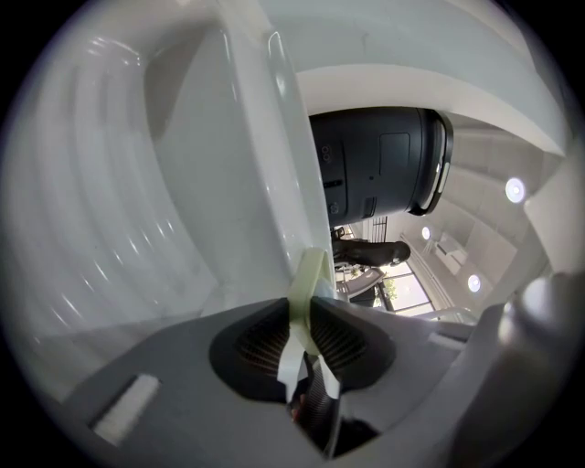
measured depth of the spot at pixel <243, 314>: 7.1 cm
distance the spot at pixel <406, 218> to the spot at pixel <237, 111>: 684.1 cm
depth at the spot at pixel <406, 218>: 489.9 cm
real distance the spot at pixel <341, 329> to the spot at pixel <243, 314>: 5.7 cm
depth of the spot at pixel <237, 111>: 5.7 cm
